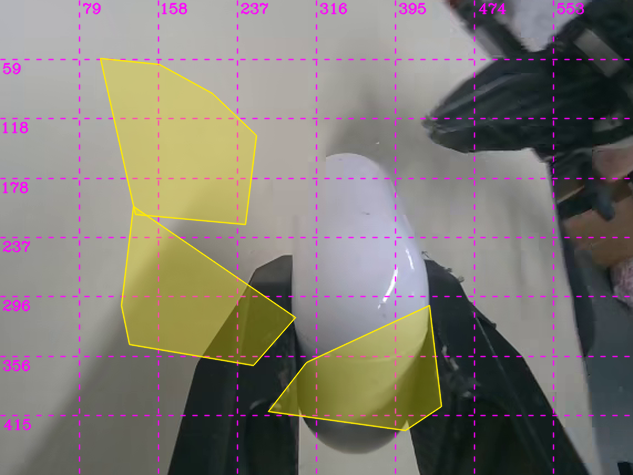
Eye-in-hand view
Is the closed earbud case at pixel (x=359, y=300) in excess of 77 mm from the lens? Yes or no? No
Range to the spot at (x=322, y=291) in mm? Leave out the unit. 62
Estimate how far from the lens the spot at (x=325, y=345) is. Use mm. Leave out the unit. 61
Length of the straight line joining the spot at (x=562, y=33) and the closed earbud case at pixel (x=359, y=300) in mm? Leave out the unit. 167
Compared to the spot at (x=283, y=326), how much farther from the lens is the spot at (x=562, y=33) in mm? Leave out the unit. 105
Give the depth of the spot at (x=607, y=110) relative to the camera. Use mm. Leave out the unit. 173
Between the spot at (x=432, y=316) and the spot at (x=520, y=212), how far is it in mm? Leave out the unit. 318
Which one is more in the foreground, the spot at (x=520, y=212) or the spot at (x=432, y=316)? spot at (x=432, y=316)
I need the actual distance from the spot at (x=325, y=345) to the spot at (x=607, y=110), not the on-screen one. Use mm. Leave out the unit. 173
